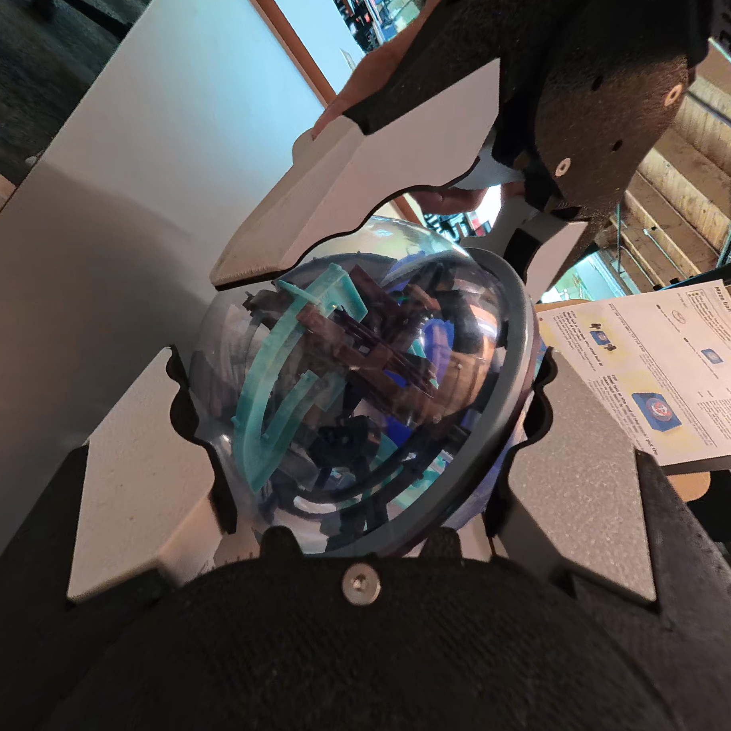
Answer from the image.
Q1. Depth ordering question: point (649, 481) in front of point (377, 548) relative to the camera?
A1. Yep.

Q2. Let me know the depth of point (694, 239).
A2. About 480.4 centimeters.

Q3. Depth ordering question: point (114, 680) in front of point (246, 425) relative to the camera?
A3. Yep.

Q4. whether point (596, 342) is farther from the viewer than point (7, 537)
A4. Yep.

